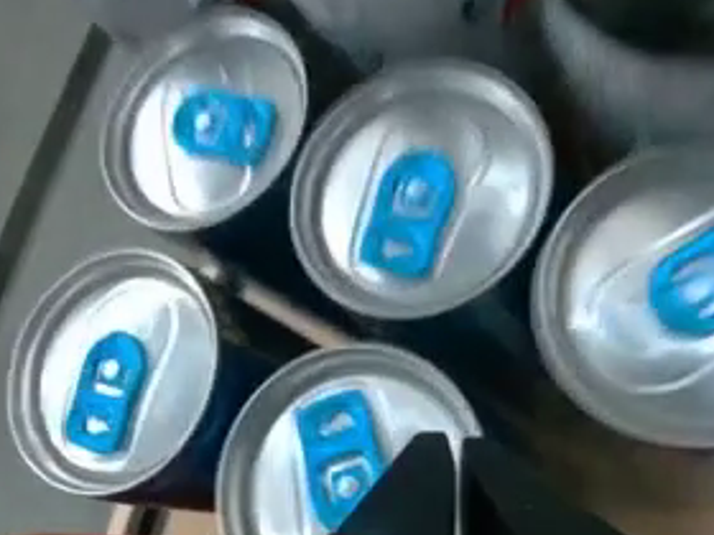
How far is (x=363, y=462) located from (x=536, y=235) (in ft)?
0.164

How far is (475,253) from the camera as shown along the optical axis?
148 millimetres

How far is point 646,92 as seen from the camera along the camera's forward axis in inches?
5.20

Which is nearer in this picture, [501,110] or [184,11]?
[501,110]

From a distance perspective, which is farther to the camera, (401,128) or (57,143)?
(57,143)

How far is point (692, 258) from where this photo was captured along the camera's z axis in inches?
5.22

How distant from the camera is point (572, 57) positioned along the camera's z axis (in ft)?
0.461

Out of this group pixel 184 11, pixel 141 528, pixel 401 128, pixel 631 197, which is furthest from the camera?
pixel 141 528

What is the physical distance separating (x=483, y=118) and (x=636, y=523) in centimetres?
19.4

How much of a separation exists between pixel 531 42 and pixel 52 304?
115mm

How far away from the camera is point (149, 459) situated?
15.8cm

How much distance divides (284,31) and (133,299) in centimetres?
6.4

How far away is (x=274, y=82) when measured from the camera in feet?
0.579

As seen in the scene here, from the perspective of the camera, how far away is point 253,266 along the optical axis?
17.8cm

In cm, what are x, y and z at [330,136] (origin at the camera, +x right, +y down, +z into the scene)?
(-0.5, -2.6, 16.7)

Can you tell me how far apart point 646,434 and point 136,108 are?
0.130 meters

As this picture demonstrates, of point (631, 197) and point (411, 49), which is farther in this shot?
point (411, 49)

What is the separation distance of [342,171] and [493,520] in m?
0.096

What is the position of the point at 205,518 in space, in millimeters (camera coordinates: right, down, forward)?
(-55, 92, 298)

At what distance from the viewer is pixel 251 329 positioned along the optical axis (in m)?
0.169

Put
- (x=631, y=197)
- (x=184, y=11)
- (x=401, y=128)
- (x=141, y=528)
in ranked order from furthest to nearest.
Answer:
(x=141, y=528)
(x=184, y=11)
(x=401, y=128)
(x=631, y=197)

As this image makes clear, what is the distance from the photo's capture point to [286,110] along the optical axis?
174 mm

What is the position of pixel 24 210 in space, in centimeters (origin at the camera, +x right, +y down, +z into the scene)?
(-64.6, -10.9, 163.4)
